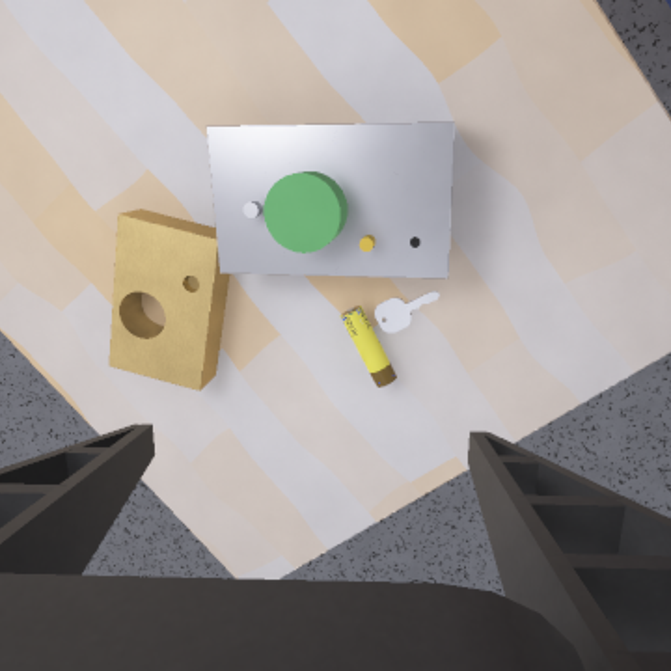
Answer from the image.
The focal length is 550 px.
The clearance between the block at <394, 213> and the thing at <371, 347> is 3.4 centimeters.
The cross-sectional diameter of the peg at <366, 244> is 0.9 centimeters.
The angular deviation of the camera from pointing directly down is 22°.
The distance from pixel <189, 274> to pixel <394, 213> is 16.5 centimeters.
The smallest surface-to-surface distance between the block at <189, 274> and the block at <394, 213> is 0.8 centimeters.
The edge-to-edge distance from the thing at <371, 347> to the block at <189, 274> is 9.6 centimeters.
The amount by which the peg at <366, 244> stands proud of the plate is 1.3 centimeters.
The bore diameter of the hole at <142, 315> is 3.9 centimeters.
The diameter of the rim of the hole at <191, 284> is 1.3 centimeters.
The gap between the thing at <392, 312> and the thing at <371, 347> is 0.6 centimeters.
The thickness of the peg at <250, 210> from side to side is 1.0 centimeters.
